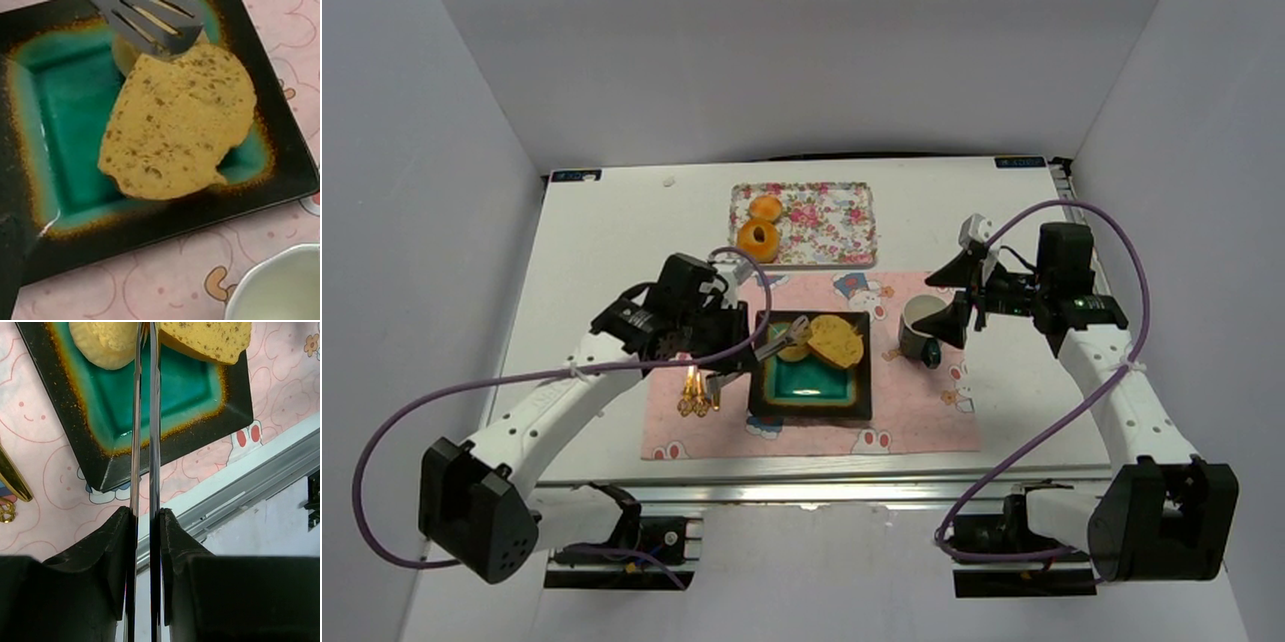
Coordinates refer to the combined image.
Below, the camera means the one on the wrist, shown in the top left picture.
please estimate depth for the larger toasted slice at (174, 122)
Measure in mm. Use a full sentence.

From the lens, the larger toasted slice at (174, 122) is about 347 millimetres away.

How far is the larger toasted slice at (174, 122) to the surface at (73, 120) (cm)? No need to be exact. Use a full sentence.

As the crow flies, the larger toasted slice at (174, 122) to the surface at (73, 120) is 8 centimetres.

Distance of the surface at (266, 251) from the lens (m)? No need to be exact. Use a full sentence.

Relative to the camera, the surface at (266, 251) sits at a depth of 0.35 metres.

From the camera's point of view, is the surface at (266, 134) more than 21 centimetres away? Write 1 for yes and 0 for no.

1

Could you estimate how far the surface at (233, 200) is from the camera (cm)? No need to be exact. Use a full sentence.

The distance from the camera to the surface at (233, 200) is 35 centimetres.

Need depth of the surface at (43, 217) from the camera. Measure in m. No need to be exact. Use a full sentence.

Relative to the camera, the surface at (43, 217) sits at a depth of 0.36 metres.

